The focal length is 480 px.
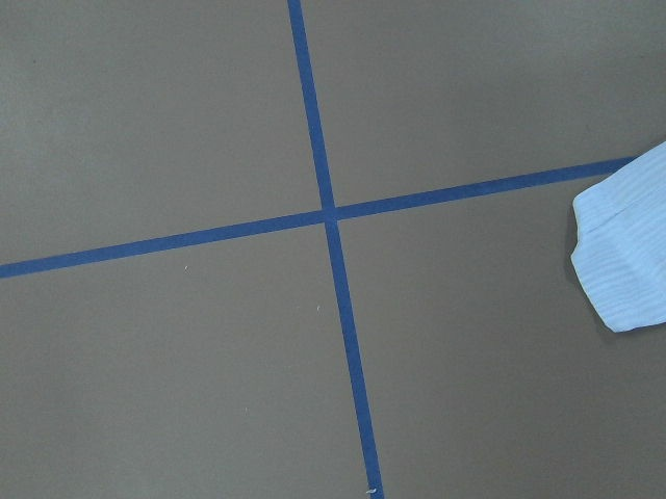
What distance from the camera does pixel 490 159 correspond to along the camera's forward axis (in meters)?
0.36

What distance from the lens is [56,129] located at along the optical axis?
36.8 centimetres

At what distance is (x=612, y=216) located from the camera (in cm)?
35.2

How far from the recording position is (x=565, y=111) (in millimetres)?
364

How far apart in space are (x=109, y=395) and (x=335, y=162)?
0.788 ft

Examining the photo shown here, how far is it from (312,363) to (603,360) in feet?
0.69

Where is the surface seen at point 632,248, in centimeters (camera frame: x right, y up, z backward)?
(21.6, 0.2, -35.0)

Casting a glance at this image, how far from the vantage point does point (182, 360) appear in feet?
1.17

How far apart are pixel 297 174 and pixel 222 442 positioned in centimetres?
20.5

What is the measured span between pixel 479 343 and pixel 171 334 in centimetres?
22.7

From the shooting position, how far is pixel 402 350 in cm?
35.5

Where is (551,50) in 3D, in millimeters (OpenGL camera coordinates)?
(165, 154, -367)

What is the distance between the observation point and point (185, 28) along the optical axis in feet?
1.22

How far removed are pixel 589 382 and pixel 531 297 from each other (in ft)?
0.24

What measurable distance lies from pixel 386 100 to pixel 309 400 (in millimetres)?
232

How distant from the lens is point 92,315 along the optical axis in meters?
0.36

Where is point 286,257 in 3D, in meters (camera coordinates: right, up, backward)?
(-0.035, -0.004, -0.360)

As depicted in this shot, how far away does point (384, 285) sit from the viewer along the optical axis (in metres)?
0.36
